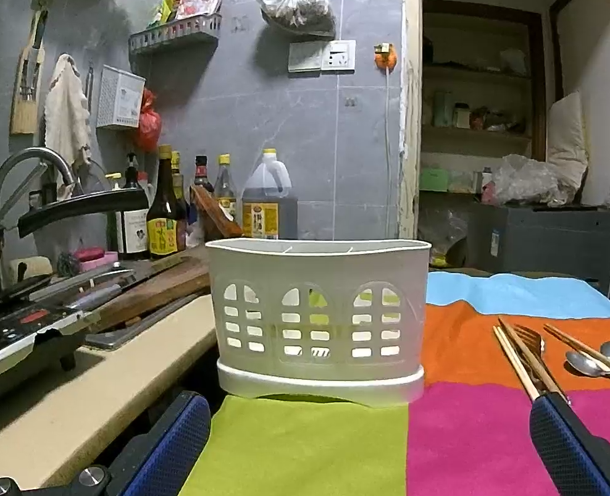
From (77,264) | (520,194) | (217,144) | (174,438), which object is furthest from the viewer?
(520,194)

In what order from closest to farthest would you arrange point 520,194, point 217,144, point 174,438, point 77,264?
1. point 174,438
2. point 77,264
3. point 217,144
4. point 520,194

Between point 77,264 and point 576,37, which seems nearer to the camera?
point 77,264

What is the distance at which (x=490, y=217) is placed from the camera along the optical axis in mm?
1344

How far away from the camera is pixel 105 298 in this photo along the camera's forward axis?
1.768 ft

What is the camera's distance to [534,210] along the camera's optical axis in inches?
45.17

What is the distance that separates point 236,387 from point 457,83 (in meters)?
2.214

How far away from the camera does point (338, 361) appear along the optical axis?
28.6 centimetres

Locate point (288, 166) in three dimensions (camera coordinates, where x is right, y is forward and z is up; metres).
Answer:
(-0.047, 0.963, 0.209)

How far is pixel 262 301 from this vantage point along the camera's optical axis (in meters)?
0.291

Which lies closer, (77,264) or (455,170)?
(77,264)

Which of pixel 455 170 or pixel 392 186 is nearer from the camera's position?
pixel 392 186

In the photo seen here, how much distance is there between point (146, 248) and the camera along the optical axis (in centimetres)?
86.3

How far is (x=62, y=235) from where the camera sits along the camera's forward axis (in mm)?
764

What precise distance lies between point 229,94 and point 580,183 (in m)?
1.505

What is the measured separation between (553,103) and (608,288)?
1168 millimetres

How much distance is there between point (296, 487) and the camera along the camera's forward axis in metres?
0.193

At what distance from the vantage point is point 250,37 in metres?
0.932

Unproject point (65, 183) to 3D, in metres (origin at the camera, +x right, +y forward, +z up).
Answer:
(-0.401, 0.533, 0.115)

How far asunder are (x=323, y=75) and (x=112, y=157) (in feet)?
1.958

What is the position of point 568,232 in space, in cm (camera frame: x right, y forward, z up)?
(94.3, 113.1, 7.8)

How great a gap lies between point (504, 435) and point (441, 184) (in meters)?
1.900

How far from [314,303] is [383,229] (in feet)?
2.247
